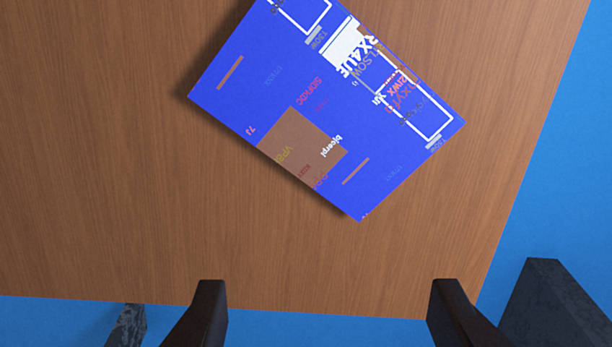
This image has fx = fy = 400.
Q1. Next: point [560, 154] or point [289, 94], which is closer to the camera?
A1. Point [289, 94]

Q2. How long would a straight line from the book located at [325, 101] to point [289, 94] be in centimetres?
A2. 3 centimeters

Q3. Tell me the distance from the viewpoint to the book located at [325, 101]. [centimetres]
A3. 35 centimeters

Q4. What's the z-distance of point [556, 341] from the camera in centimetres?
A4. 143 centimeters

